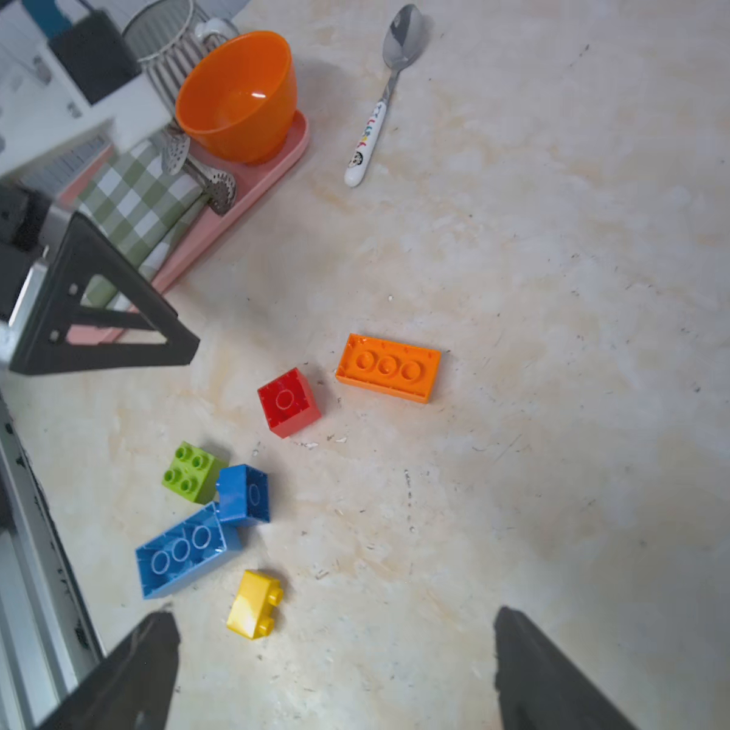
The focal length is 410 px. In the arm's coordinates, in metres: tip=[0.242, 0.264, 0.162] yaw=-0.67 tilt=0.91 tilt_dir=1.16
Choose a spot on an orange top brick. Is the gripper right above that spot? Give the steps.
Orange top brick: at (384, 366)
Spot straight below the gripper: (424, 596)
Offset right in the picture ≈ -0.016 m
Offset up in the picture ≈ 0.128 m
Picture right, in the arm's axes = (cos(yaw), sin(yaw)) = (cos(-0.67), sin(-0.67)) = (0.784, -0.621)
Picture up, in the arm's axes = (-sin(yaw), cos(yaw)) = (0.621, 0.784)
Move = offset right * picture right + offset up * picture up = -0.016 * (0.784, -0.621) + 0.128 * (0.621, 0.784) = (0.067, 0.110) m
New position = tip + move = (0.242, 0.264) + (0.067, 0.110) = (0.309, 0.374) m
Length of the move = sqrt(0.067^2 + 0.110^2) = 0.129 m
Lined up (within 0.02 m)? 0.129 >= 0.02, so no
